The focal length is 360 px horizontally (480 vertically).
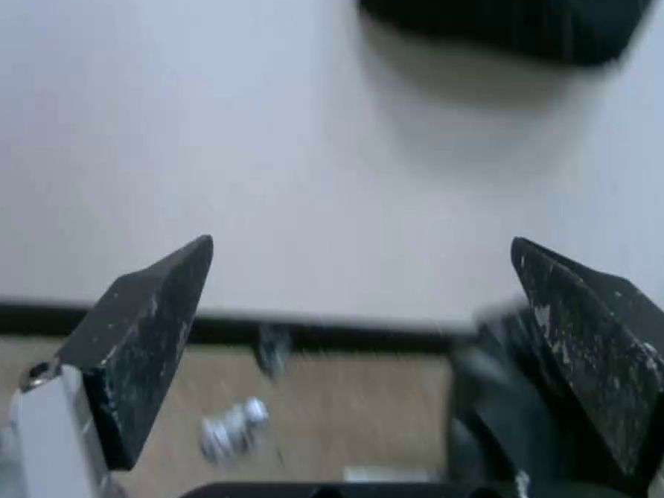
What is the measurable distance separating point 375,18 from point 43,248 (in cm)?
49.3

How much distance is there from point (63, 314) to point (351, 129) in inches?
18.93

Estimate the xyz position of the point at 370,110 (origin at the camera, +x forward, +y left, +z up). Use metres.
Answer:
(0.446, -0.047, 0.128)

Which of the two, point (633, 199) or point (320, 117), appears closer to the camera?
point (320, 117)

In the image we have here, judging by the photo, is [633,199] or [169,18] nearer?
[169,18]

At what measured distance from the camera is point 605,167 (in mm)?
498

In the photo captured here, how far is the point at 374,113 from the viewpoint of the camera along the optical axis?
1.470 ft

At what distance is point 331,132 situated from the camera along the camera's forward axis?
45.4 centimetres

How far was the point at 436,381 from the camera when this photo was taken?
617 millimetres

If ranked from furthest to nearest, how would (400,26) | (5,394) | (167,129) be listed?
(5,394)
(167,129)
(400,26)

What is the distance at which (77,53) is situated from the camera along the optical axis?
1.288 ft

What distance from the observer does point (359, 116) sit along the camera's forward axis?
1.469 feet

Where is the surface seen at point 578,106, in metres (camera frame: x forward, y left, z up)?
(0.457, -0.313, 0.136)

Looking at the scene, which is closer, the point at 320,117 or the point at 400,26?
the point at 400,26

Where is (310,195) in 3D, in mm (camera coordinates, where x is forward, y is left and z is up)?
(492, 30, 54)

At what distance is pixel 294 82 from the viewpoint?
0.424 metres

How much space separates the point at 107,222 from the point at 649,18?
69.5 centimetres

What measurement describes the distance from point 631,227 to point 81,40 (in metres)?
0.752

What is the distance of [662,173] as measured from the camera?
506mm

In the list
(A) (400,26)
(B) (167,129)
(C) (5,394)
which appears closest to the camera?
(A) (400,26)

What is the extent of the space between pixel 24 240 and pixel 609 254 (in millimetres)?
857

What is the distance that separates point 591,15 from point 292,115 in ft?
1.058

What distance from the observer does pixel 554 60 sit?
377 mm
